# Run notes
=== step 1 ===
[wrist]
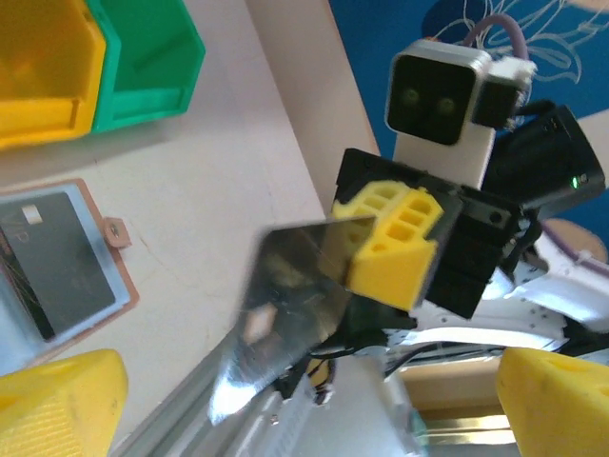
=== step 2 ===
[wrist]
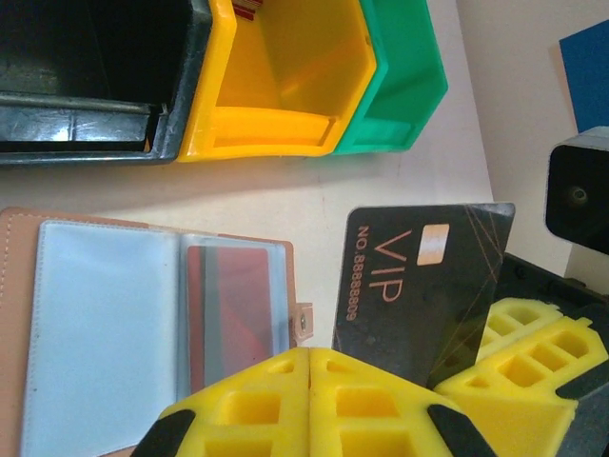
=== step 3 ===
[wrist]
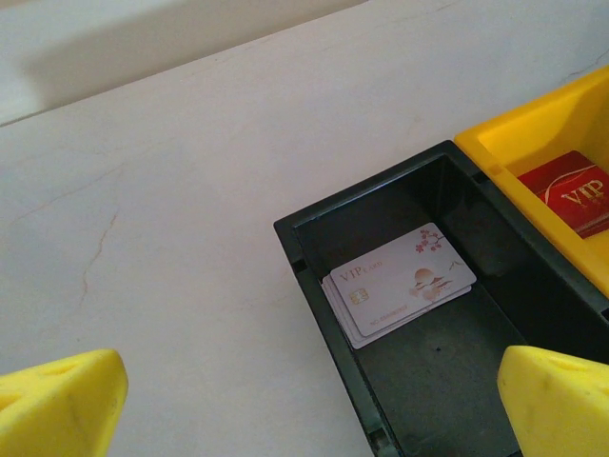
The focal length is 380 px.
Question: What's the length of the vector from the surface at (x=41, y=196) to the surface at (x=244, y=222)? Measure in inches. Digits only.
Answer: 10.0

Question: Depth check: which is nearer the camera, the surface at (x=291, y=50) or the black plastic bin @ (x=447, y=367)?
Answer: black plastic bin @ (x=447, y=367)

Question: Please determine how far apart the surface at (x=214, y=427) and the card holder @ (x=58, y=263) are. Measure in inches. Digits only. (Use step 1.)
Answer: 7.8

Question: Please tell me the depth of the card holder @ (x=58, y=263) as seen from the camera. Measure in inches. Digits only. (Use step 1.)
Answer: 9.4

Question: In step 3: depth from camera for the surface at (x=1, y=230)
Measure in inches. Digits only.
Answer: 15.5

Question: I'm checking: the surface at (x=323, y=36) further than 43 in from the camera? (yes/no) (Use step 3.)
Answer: No

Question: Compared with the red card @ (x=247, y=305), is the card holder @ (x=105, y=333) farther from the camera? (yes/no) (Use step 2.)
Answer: No

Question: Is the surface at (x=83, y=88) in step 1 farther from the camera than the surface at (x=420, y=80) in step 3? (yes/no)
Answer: No

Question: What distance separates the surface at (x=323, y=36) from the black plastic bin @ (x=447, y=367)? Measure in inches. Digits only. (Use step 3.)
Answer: 15.4

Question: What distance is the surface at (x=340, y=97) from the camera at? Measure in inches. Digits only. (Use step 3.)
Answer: 15.2

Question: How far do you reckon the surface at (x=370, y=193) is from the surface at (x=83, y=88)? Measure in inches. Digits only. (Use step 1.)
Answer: 7.9

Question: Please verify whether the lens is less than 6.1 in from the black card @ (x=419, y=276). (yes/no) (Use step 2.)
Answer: Yes

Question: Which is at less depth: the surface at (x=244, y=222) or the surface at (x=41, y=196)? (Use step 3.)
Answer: surface at (x=244, y=222)

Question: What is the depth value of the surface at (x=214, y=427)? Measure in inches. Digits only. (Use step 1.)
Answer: 13.1

